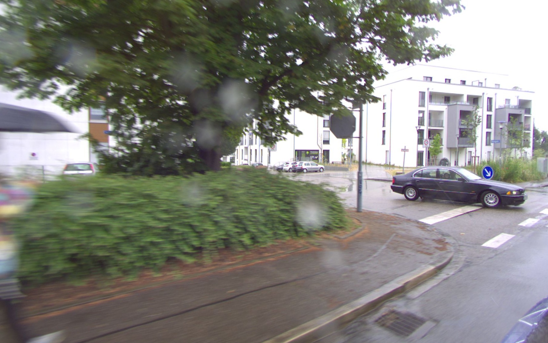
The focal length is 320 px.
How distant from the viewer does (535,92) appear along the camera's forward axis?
193 feet

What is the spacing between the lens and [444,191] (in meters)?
12.2

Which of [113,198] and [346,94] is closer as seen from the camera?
[113,198]

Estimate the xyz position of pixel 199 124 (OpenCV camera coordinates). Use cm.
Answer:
(-182, -111, 771)

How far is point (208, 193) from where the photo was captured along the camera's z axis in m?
4.47

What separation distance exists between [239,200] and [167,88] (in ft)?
16.5

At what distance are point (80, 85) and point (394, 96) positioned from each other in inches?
2026

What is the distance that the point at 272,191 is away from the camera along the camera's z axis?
17.7ft

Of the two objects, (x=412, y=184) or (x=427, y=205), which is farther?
(x=412, y=184)

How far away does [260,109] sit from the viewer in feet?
34.9

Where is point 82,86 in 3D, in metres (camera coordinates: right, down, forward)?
(-4.73, -2.02, 7.79)

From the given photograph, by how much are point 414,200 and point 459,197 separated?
5.11 ft

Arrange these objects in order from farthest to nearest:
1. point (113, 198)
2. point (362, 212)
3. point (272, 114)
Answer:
1. point (272, 114)
2. point (362, 212)
3. point (113, 198)

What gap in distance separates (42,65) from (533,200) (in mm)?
16638

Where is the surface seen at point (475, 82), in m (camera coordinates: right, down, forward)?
(35.71, -15.31, 56.37)

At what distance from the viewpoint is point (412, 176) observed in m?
13.3

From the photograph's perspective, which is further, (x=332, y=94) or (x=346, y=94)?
(x=346, y=94)

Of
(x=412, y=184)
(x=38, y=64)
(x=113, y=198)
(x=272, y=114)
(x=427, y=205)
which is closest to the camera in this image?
(x=113, y=198)

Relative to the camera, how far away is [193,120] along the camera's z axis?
24.2ft

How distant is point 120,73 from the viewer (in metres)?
4.79

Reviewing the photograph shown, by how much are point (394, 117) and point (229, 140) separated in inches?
1161

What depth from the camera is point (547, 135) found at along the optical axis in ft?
228

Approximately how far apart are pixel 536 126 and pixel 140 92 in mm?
73065
